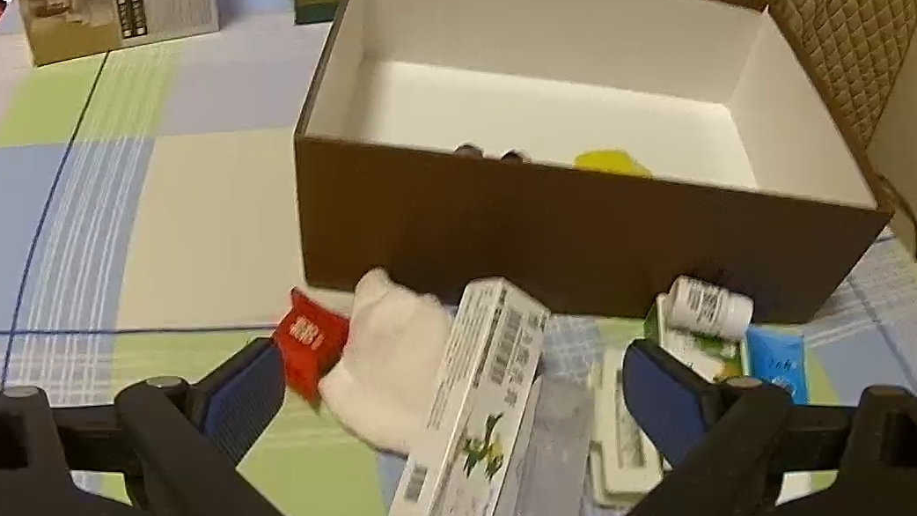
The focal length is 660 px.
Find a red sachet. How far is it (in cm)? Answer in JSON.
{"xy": [308, 338], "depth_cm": 33.5}
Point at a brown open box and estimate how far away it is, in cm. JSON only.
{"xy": [561, 237], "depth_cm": 34.0}
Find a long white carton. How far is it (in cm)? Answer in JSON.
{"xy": [478, 404], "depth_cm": 28.5}
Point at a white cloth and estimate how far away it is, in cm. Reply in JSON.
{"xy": [390, 364], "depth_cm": 31.5}
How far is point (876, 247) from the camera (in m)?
0.461
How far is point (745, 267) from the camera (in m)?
0.355
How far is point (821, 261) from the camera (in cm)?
35.0
